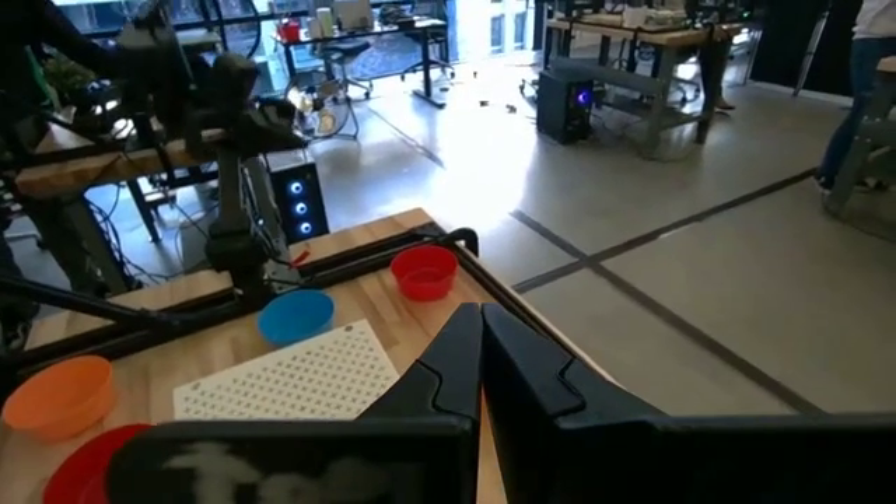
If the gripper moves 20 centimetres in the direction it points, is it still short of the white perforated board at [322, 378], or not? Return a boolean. True
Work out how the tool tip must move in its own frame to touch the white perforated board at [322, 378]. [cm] 14 centimetres left, then 24 centimetres down, then 31 centimetres forward.
